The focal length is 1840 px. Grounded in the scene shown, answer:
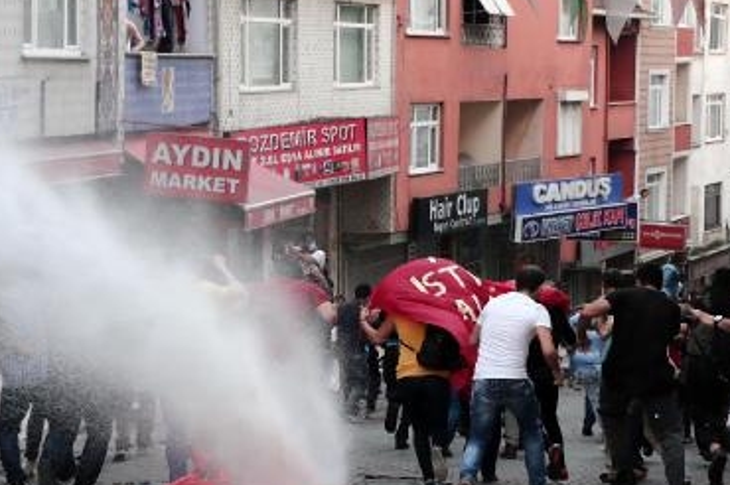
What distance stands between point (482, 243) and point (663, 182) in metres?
12.8

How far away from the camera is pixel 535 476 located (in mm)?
11478

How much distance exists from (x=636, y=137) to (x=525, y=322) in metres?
38.8

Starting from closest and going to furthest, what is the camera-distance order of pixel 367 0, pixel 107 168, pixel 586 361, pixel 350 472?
pixel 350 472 < pixel 586 361 < pixel 107 168 < pixel 367 0

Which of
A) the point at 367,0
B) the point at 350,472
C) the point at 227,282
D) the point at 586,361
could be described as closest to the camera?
the point at 227,282

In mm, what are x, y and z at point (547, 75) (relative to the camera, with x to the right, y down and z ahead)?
(4176, -3818, 42322)

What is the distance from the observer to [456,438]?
54.2 ft

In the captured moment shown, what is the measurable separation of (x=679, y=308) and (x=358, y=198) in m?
22.1

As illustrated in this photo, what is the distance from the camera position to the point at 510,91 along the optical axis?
40155 millimetres

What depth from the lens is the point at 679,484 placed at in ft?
37.9

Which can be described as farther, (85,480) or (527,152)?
(527,152)

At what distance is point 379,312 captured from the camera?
12176mm

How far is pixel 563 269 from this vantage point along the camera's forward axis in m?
45.8

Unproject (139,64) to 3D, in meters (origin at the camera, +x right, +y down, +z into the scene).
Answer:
(-2.88, -2.28, 23.41)

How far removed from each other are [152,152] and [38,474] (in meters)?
7.78

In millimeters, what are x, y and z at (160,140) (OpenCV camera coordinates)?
(-2103, -1047, 18887)

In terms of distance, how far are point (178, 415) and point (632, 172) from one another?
39.7 meters

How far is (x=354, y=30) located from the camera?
106 ft

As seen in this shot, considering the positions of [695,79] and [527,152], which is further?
[695,79]

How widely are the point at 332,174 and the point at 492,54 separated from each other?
31.3ft

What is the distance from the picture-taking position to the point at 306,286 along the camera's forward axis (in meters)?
12.2

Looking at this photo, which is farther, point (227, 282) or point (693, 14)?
point (693, 14)

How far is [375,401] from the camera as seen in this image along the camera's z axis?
67.0ft
